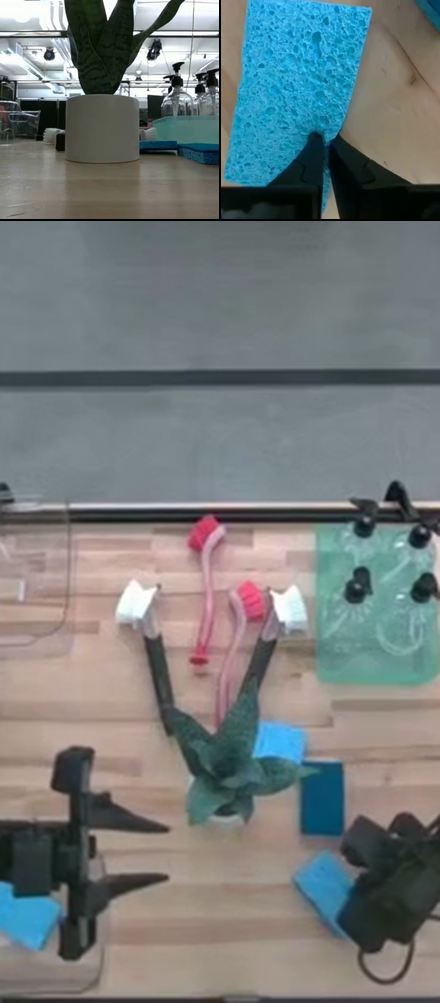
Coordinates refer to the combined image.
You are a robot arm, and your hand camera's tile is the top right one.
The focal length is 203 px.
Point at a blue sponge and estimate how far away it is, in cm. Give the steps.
Position in the image: (293, 81)
Edges: (239, 87), (350, 102)
Size in the image = √((350 - 239)² + (102 - 87)²) = 112 px
True size ≈ 5.9 cm
Depth = focal length × true size / size in the image = 203 × 5.9 / 112 = 10.7 cm
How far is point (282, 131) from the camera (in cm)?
10.8
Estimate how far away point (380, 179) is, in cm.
6.1
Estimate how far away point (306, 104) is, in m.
0.103
